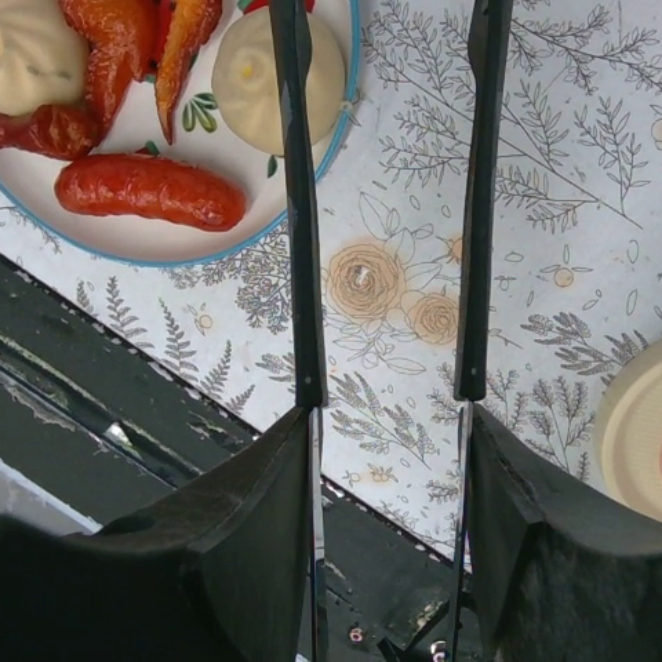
How much jaw opening does the glossy red sausage near (153, 186) require?
A. 5.8 cm
B. 2.8 cm
Answer:
B
What's the real length of the glossy red sausage near (153, 186), longest dimension?
A. 8.8 cm
B. 12.7 cm
C. 18.2 cm
Answer:
A
I want to know how far the plate near (137, 240) is from the glossy red sausage near (153, 186).
A. 15.3 cm
B. 3.8 cm
C. 7.6 cm
Answer:
B
